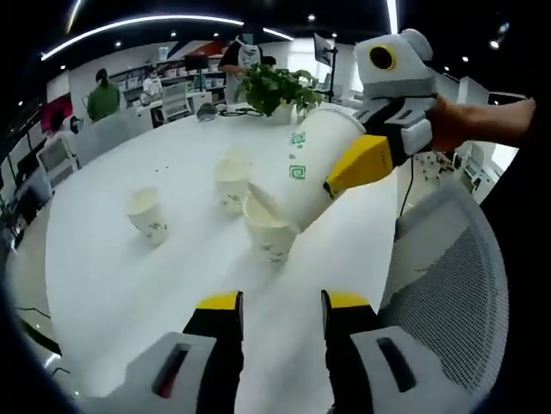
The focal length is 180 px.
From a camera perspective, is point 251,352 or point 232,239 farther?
point 232,239

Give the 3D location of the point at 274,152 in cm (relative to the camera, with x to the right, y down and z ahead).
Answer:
(-1.9, -17.4, 56.2)

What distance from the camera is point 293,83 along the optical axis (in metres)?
0.653

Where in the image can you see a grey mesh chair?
(448, 267)

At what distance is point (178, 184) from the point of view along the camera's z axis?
0.402 metres

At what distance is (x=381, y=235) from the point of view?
32.2 cm

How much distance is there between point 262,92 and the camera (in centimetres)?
69.0

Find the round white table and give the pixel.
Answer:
[129,285]

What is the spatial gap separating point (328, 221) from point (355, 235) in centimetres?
6.0

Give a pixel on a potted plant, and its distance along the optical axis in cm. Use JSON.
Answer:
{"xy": [274, 86], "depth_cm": 63.8}

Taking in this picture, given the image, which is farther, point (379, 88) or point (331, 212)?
point (331, 212)

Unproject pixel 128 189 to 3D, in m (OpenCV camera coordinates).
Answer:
(-0.419, -0.049, 0.373)

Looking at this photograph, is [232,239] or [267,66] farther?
[267,66]

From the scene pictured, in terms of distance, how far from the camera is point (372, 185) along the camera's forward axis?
463 millimetres

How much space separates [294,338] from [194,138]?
0.741m

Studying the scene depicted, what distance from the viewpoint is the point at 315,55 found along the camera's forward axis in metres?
1.464

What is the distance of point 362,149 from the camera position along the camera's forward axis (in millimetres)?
100

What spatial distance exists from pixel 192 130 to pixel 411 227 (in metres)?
0.911

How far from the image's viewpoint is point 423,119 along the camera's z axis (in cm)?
9.2

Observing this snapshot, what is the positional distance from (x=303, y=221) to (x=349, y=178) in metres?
0.039
